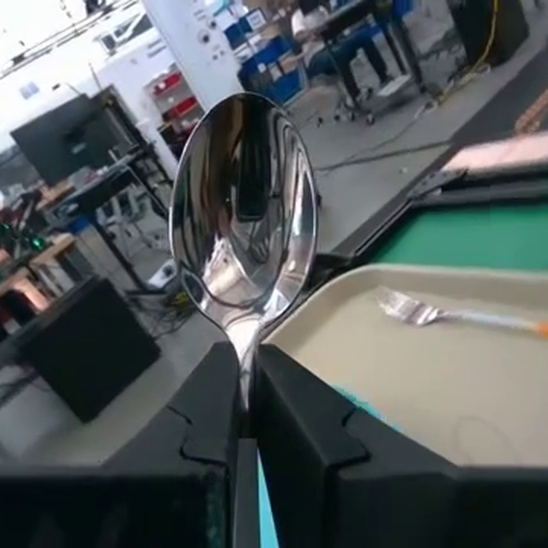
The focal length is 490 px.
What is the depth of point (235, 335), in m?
0.11
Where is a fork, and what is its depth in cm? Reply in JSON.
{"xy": [402, 306], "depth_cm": 50.1}
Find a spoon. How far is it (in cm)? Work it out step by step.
Location: (244, 198)
Endpoints: (172, 251), (314, 251)
Apparent span = 314 - 172 = 142 px
Physical span ≈ 3.2 cm
Distance = focal length × physical span / apparent span = 490 × 3.2 / 142 = 11.0 cm
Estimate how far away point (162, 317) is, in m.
3.53
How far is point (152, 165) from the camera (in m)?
3.73
